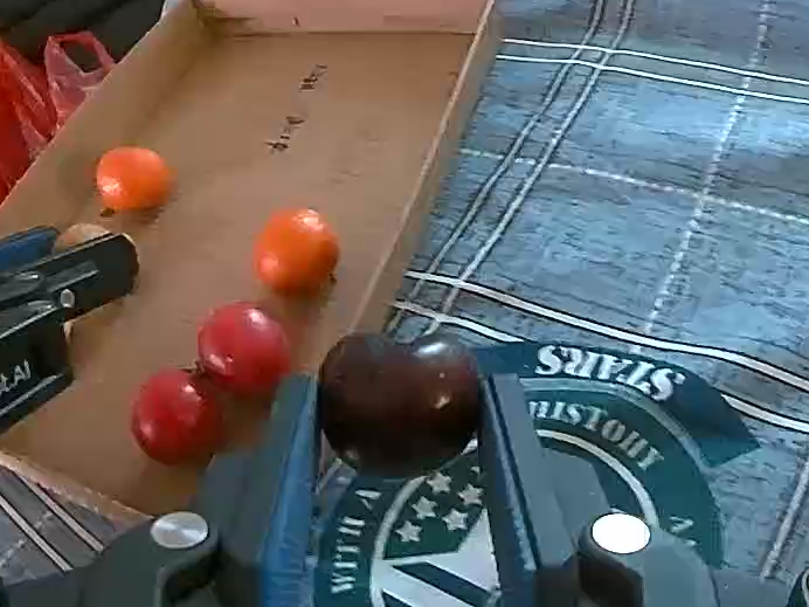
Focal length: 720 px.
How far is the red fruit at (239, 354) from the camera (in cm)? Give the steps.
Real size: about 3.0 cm
Edges: (217, 382), (270, 315)
Size in pixels = sqrt((270 - 217)^2 + (382 - 315)^2) = 85 px
Distance from the camera = focal length * real size / size in pixels = 720 * 3.0 / 85 = 25.4 cm
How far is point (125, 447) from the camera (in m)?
0.25
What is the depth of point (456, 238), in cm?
28.6
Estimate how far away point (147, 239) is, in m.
0.33
